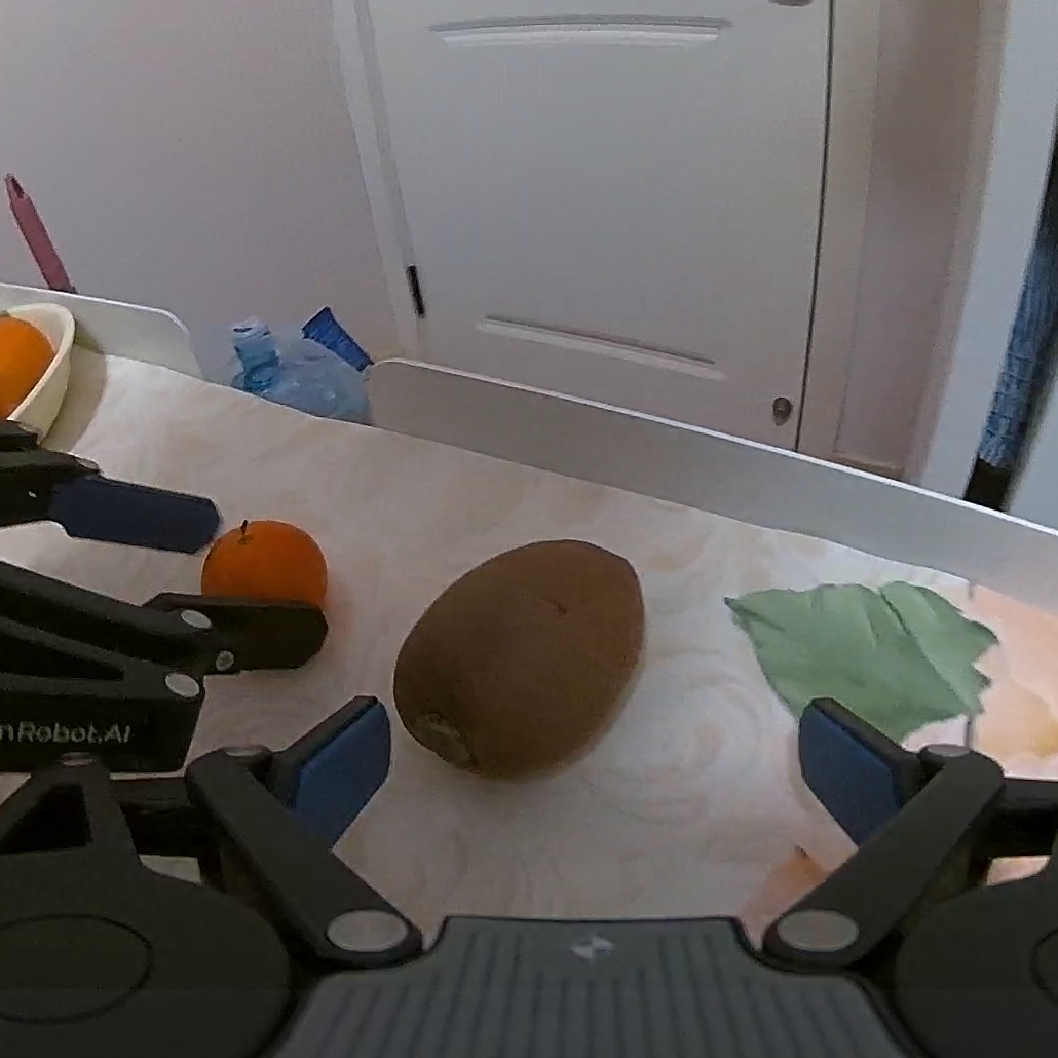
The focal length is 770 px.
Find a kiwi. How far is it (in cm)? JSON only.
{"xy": [519, 664], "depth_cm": 15.6}
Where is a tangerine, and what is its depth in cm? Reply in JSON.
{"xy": [262, 561], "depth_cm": 18.9}
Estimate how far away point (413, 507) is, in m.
0.235
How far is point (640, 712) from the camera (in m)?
0.181
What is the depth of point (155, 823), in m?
0.075
